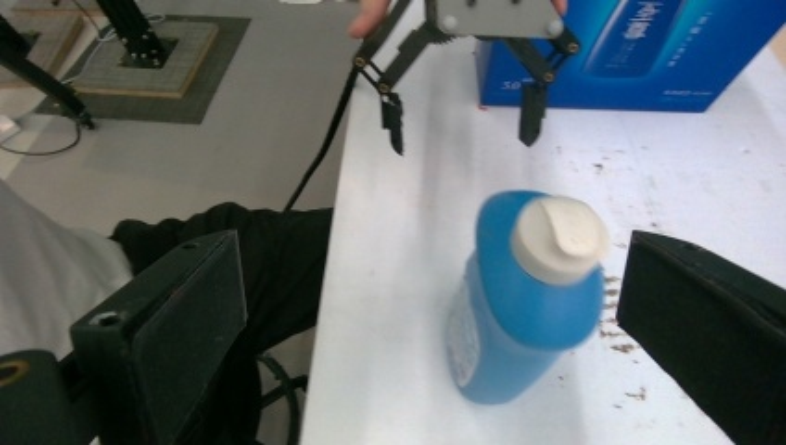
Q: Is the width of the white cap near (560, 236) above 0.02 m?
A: Yes
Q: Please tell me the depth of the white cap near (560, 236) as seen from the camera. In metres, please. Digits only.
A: 0.138
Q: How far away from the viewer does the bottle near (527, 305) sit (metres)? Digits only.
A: 0.158
